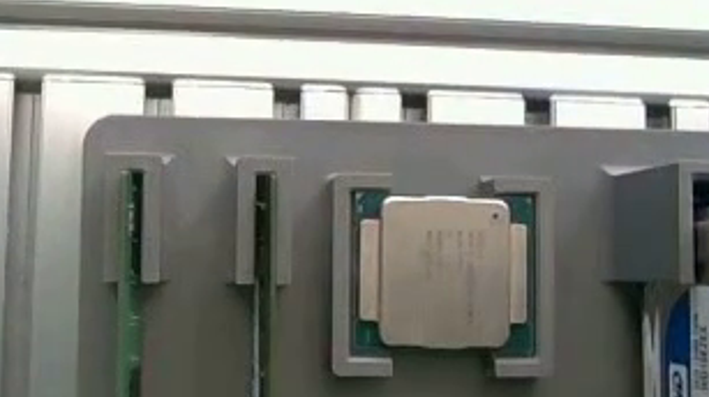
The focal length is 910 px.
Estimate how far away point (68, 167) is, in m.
0.28
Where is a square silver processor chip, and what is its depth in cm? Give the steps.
Location: (442, 245)
Endpoints: (442, 348), (446, 200)
Size in pixels = sqrt((446 - 442)**2 + (348 - 200)**2) = 148 px
Actual size ~ 4.2 cm
Distance from the camera = focal length * actual size / size in pixels = 910 * 4.2 / 148 = 25.8 cm
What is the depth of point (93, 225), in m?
0.27
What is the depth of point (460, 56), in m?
0.29
